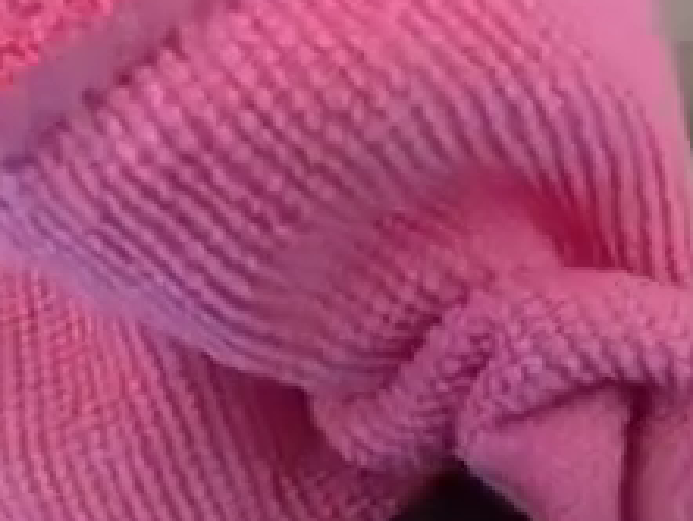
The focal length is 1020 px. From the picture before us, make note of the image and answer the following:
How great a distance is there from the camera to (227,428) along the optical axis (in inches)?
4.45

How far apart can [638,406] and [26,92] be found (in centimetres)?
6.3

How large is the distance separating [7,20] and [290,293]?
41mm

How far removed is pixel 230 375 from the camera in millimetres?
113

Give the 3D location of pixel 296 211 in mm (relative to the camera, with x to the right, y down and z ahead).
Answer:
(-4, -4, 97)

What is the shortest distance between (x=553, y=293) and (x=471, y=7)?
0.027 meters

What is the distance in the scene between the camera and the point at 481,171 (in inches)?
3.72

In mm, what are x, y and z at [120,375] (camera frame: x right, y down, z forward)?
(-24, 13, 115)

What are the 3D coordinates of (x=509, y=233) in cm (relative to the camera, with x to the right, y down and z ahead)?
(1.6, -0.3, 9.6)

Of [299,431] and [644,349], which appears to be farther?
[299,431]

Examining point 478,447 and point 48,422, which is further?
point 48,422

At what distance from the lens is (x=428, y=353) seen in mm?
96

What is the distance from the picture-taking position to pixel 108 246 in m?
0.100

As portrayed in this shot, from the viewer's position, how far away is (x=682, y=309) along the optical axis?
0.085 metres

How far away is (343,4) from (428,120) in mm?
13

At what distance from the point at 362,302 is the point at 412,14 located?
2.8 cm

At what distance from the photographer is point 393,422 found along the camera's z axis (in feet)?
0.330

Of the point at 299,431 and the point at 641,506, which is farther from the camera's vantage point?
the point at 299,431

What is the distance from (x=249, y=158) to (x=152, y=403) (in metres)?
0.034

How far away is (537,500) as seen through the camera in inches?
3.22

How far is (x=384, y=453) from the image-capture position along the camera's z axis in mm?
104
